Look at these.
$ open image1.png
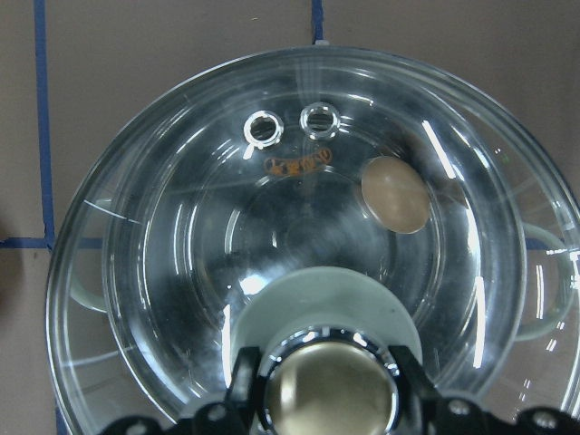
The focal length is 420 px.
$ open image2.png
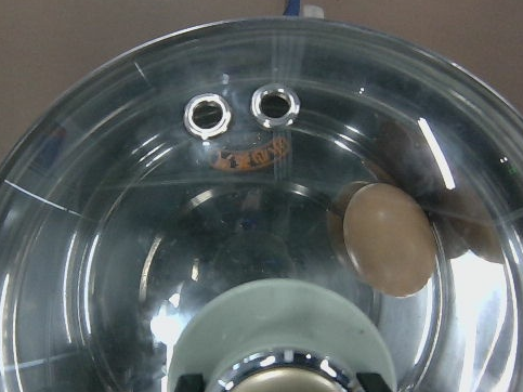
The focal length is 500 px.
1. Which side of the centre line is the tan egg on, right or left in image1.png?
right
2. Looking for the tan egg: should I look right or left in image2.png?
right
